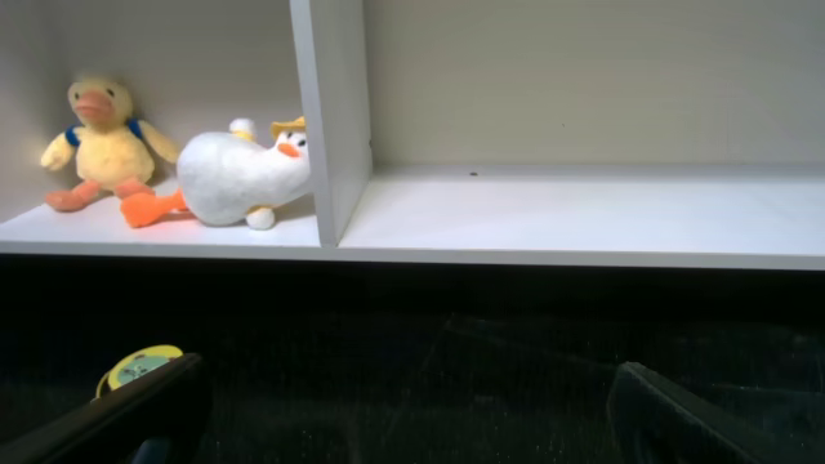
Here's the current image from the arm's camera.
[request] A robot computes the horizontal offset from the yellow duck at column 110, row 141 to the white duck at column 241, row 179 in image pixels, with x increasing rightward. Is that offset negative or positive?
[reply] Positive.
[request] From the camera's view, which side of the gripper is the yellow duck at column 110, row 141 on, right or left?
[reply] Left.
